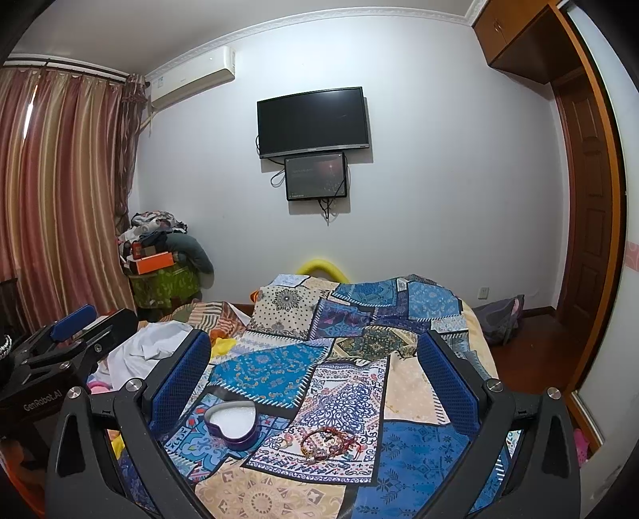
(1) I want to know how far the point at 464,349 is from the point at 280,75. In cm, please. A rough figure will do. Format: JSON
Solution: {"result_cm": 195}
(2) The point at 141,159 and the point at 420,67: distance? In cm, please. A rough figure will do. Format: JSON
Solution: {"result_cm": 251}
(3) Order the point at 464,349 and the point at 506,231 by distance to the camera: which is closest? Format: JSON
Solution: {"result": "point at 464,349"}
